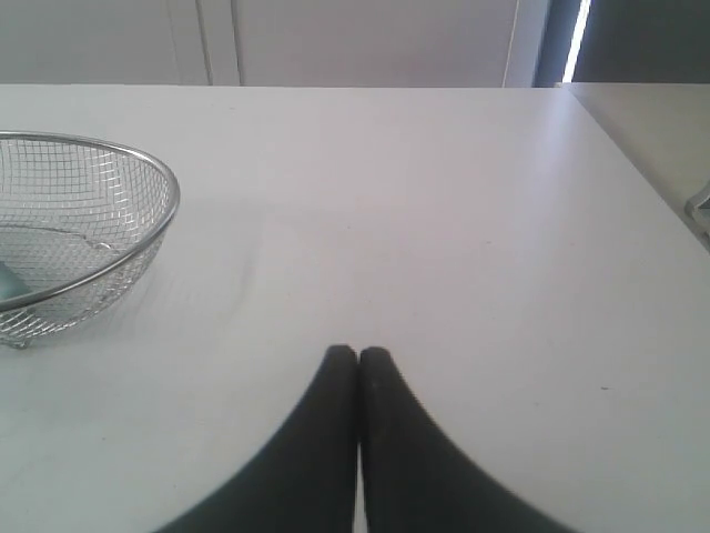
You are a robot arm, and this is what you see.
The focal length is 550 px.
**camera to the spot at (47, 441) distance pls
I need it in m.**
0.282 m

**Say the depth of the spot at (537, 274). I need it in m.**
0.393 m

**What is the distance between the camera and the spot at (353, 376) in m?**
0.101 m

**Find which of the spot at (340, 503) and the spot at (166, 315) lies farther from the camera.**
the spot at (166, 315)

